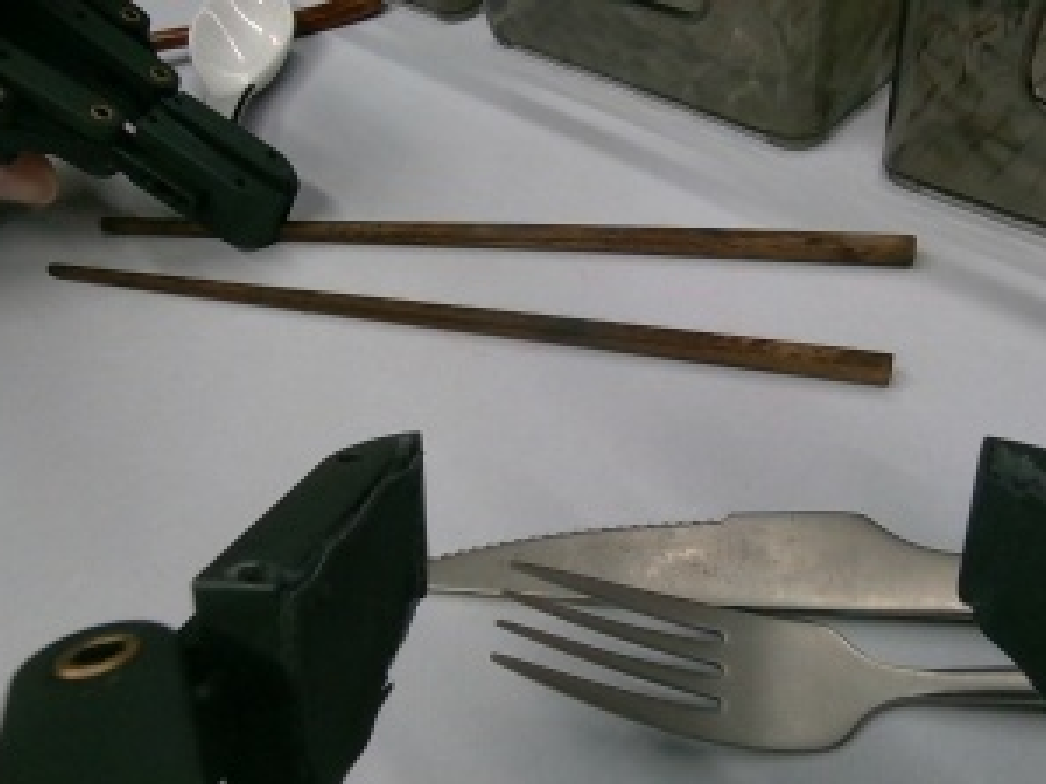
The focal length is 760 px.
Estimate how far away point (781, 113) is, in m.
0.216
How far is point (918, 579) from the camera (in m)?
0.136
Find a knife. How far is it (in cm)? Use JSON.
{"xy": [764, 561], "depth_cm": 14.3}
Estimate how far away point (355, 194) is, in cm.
24.3
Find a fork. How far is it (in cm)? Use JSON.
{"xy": [785, 687], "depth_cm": 12.8}
